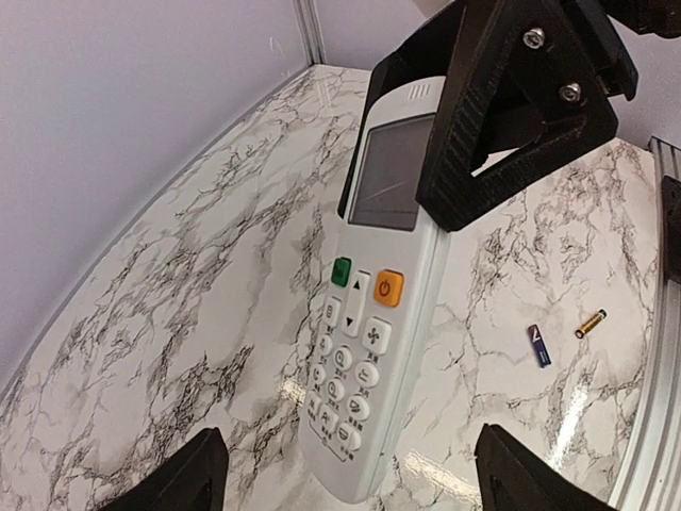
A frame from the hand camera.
[request] If you ran a tape measure from the lens to each object, which of the white remote control @ [388, 266] or the gold battery @ [601, 314] would give the smaller reading?
[reply] the white remote control
[request] From the camera's viewpoint, would 'go right of the white remote control @ [388, 266]' be a good hint for finding the gold battery @ [601, 314]?
[reply] yes
[request] If the robot clears objects from right to left in the image, which does it pick first, the white remote control @ [388, 266] or the gold battery @ [601, 314]?
[reply] the gold battery
[request] If you set aside whichever of the gold battery @ [601, 314] and the white remote control @ [388, 266] is farther from the camera, is the gold battery @ [601, 314] what remains?
[reply] no
[request] Is the claim 'the dark blue battery @ [535, 335] is not on the left side of the photo' correct?
[reply] yes
[request] Stitching this image onto the left end of a panorama, would the dark blue battery @ [535, 335] sit nearer the stitch line than the far edge?
[reply] yes
